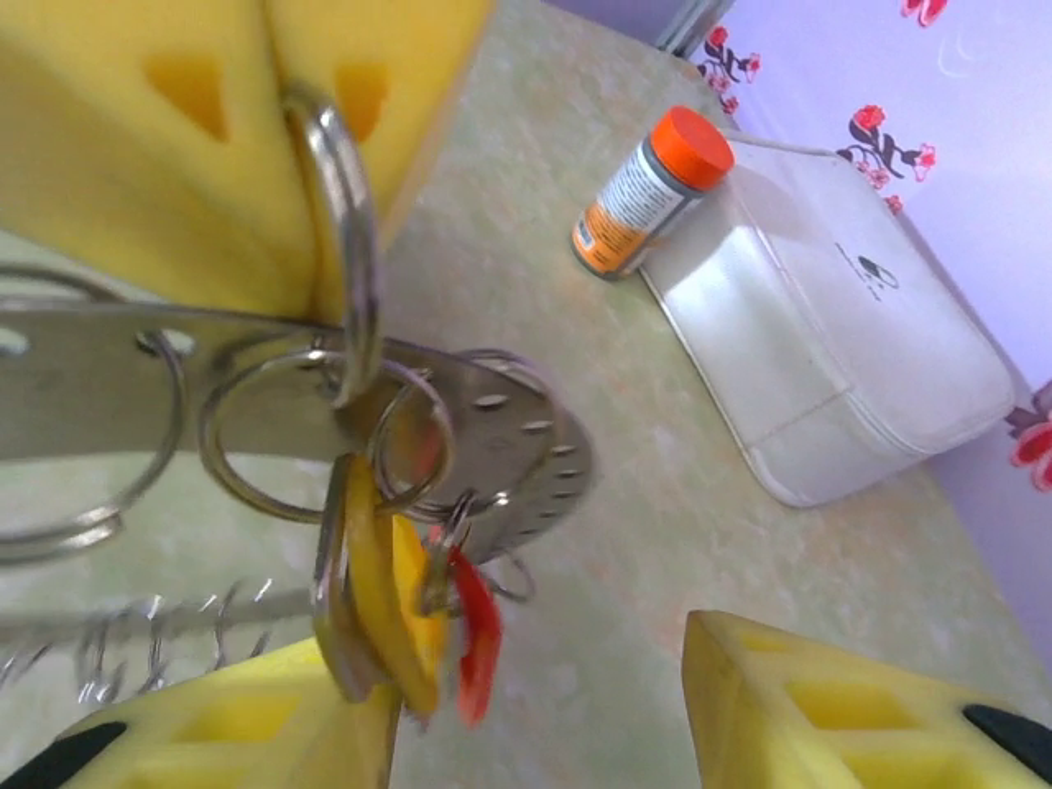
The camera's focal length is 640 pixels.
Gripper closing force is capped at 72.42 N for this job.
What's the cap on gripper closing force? 72.42 N
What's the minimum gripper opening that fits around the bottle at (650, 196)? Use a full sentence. The span of the bottle at (650, 196) from edge to edge is 1.9 inches.
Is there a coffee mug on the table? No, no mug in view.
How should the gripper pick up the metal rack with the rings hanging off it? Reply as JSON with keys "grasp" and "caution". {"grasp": "pinch the flat metal bar where no rings hang", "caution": "move slowly so the loose rings don't swing or snag on the fingers"}
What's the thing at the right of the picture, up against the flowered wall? It's a white zip-up style case with a small dark logo on it.
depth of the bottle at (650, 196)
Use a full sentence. Looking through the camera, the bottle at (650, 196) is about 15.3 inches away.
